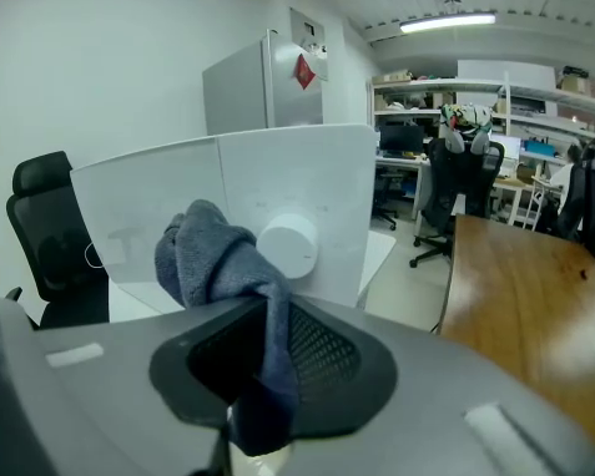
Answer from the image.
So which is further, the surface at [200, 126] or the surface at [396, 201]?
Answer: the surface at [396, 201]
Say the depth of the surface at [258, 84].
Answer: 64.2 centimetres
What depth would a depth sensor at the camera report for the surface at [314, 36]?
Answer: 107.2 centimetres
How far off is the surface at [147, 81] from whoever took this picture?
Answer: 64.0 centimetres
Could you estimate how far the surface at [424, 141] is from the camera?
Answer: 213.5 centimetres
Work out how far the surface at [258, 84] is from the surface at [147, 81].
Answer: 71.3 centimetres
